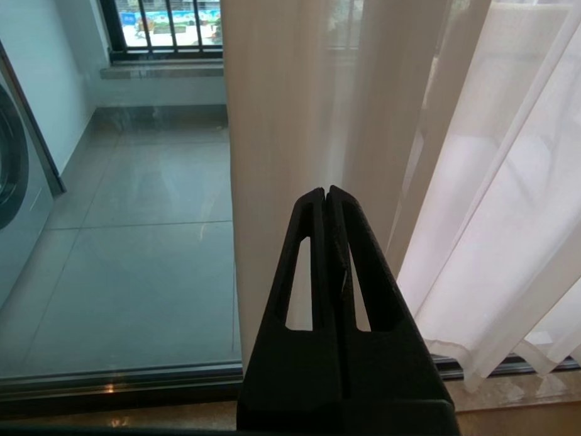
Query: How far does the camera sit from the door track at (108, 382)? (in cm) Answer in a sentence.
Result: It's about 81.4 centimetres away.
Query: Estimate the camera's range to the surface at (34, 24). (in cm) Tell me briefly.
Result: Approximately 110.5 centimetres.
Query: How far from the camera would you say the surface at (123, 9) is? (in cm) Tell me briefly.
Result: Looks like 133.5 centimetres.
